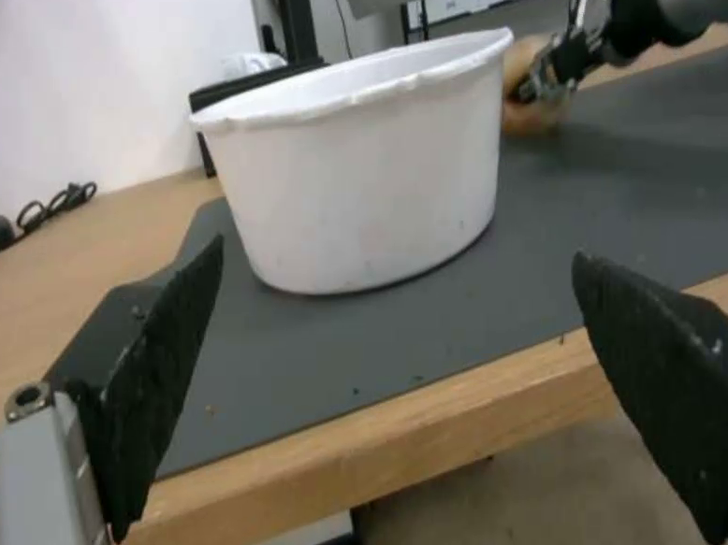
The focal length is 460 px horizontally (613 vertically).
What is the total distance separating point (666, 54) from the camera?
0.678m

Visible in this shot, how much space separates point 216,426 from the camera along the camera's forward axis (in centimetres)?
22.1

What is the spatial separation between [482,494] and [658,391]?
3.846 ft

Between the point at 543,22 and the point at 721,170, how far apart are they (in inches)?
123.55

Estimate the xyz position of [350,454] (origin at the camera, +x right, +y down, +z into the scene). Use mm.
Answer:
(-6, 59, 199)

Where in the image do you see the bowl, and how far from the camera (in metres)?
(361,171), 0.243 metres

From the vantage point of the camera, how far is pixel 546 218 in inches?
12.42

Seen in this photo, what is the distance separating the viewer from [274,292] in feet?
1.046

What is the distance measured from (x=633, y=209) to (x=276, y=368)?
0.789ft

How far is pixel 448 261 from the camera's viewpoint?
296 millimetres

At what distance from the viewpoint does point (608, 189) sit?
0.333 m

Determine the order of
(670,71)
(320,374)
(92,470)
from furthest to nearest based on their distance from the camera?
(670,71), (320,374), (92,470)

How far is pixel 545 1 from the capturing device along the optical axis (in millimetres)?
3039

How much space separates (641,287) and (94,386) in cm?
11.1

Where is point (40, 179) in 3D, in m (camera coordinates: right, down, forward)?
(-0.535, -0.115, 0.740)

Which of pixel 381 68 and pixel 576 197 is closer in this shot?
pixel 576 197

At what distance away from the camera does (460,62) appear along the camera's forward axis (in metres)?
0.235

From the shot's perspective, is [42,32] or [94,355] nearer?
[94,355]
